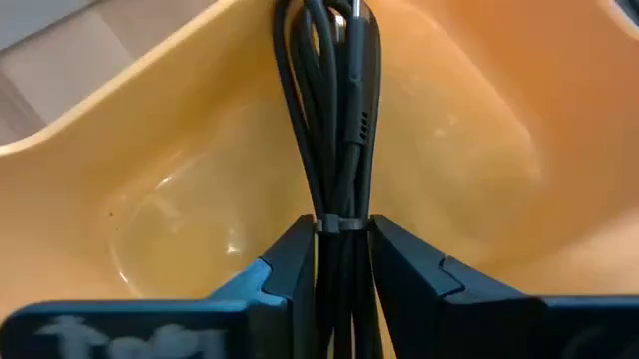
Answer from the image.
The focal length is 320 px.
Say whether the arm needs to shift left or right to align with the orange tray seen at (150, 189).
left
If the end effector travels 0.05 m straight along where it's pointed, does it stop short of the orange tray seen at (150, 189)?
Nope.
